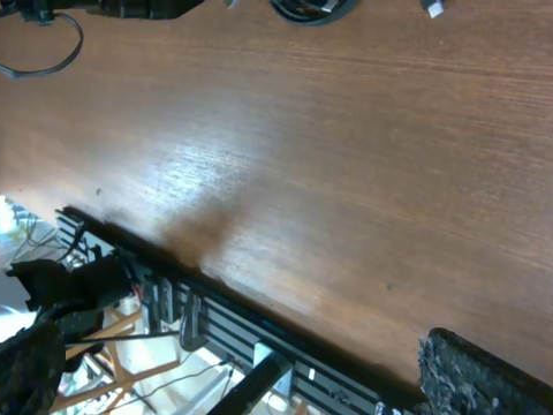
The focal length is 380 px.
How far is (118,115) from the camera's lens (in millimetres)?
450

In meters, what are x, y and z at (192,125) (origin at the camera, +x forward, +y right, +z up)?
(0.381, -0.087, 0.085)

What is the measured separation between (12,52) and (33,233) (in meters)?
2.16

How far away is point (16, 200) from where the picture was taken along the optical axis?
0.73m

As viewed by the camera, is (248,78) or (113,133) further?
(113,133)

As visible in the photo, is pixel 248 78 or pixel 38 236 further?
pixel 38 236

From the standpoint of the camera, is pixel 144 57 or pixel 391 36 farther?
pixel 144 57

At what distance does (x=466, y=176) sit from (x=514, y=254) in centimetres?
5.7

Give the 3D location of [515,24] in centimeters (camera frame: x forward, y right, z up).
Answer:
(21.6, 13.2, 10.1)

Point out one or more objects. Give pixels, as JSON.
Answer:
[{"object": "coil", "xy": [313, 9]}]

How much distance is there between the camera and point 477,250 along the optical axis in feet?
0.86

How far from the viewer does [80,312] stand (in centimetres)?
39.4

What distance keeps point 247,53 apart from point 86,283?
0.32 m

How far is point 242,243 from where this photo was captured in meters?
0.39

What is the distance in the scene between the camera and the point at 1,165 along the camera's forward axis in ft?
2.39

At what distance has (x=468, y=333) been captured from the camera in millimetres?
282

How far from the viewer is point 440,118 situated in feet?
0.82

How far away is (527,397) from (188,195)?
15.00 inches
